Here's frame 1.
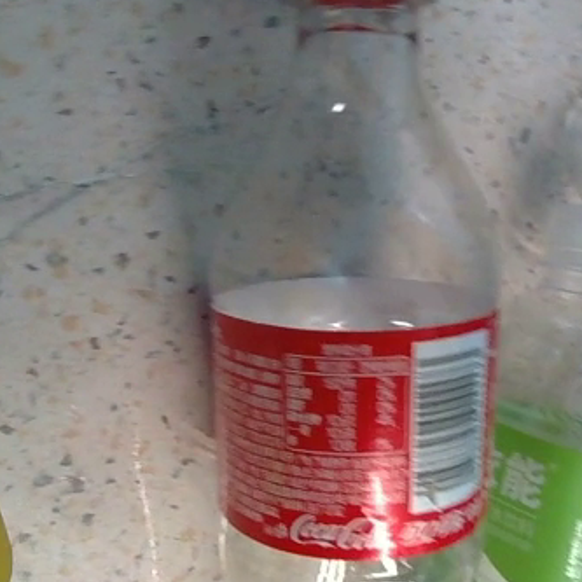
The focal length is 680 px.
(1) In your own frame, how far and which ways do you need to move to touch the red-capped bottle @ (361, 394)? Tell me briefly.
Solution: It's 0.003m to the right, 0.000m up and 0.033m forward.
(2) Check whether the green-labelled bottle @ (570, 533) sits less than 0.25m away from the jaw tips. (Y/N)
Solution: Y.
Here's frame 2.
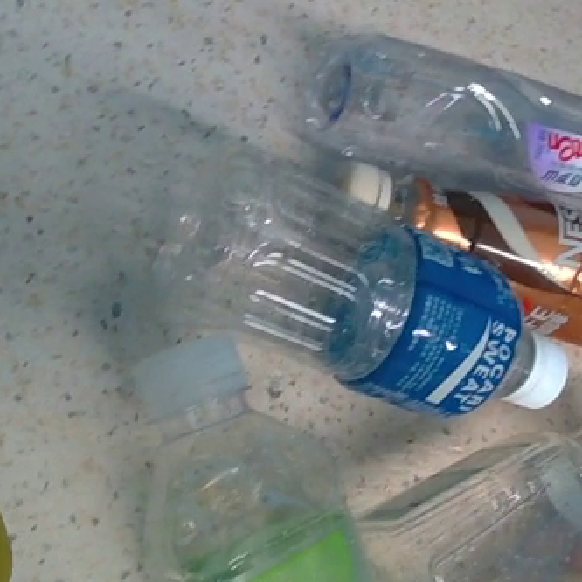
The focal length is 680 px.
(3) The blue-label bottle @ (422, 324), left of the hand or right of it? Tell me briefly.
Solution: Right, that's it.
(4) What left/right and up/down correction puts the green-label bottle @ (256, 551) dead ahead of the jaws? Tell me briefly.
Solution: 0.023m to the left and 0.070m down to line up with the green-label bottle @ (256, 551).
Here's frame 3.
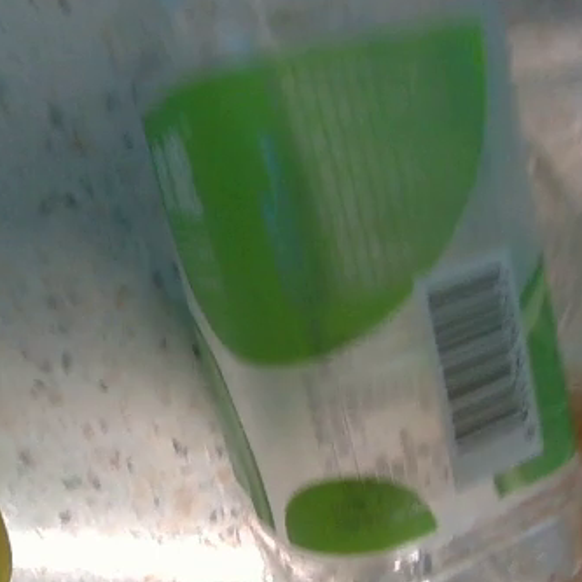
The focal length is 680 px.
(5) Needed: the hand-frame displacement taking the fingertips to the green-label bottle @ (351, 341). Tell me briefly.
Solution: That's 0.001m to the right, 0.023m up and 0.013m forward.
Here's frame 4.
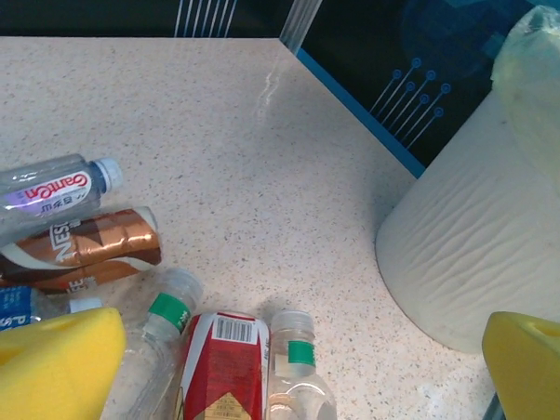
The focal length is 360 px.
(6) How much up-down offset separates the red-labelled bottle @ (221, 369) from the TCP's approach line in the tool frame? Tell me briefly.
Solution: About 0.152m down.
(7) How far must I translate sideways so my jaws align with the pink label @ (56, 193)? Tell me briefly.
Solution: 0.208m to the left or so.
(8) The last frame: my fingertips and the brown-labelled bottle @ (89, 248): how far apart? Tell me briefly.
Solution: My estimate: 0.245m.
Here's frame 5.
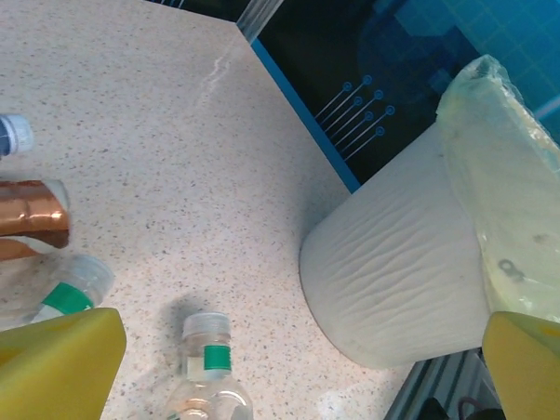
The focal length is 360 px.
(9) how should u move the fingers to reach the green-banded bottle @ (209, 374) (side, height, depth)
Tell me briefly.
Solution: Estimate: 0.072m to the left, 0.179m down and 0.119m forward.
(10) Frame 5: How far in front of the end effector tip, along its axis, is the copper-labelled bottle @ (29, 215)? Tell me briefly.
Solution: Close to 0.144m.
